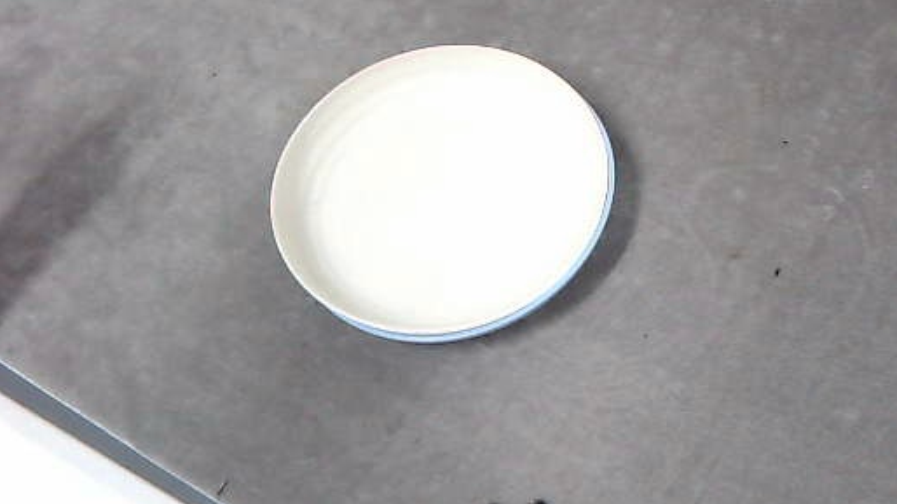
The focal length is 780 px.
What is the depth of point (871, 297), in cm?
41.3
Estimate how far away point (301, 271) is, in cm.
46.3
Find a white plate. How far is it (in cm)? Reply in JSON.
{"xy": [442, 187], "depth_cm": 48.7}
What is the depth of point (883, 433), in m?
0.383
